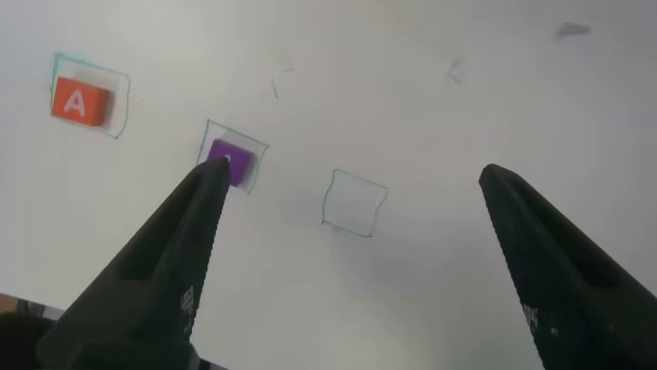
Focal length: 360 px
distance camera point (641, 194)
~33.0cm

Judging from the image, how far is point (416, 260) from point (341, 355)?
~11.5cm

Based on this photo, what's the distance between point (641, 194) and point (541, 96)?
~14.1cm

Point (463, 115) to point (541, 32), how far?
~9.3cm

Give me the depth of point (416, 260).
~32.3cm

What is the depth value of point (341, 355)?
~33.5cm

Find the distance between point (81, 148) and the camera.
~28.3cm

So how far away from us is point (541, 32) in this picture?
~29.6cm

